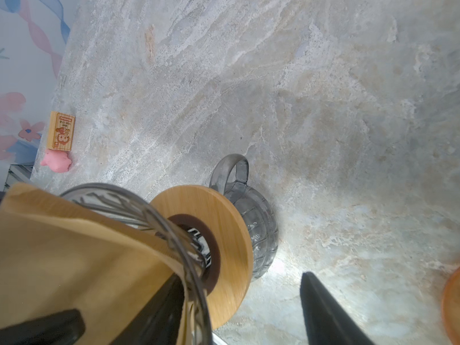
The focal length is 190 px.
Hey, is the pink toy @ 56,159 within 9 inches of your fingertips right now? No
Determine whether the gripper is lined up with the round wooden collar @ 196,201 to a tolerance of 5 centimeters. Yes
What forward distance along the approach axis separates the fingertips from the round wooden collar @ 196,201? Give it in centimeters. 6 centimeters
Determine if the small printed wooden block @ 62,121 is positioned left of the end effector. Yes
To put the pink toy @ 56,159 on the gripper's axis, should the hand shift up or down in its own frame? Down
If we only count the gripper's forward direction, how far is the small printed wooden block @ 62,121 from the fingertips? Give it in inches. 11 inches
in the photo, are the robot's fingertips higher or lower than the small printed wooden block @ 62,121 Lower
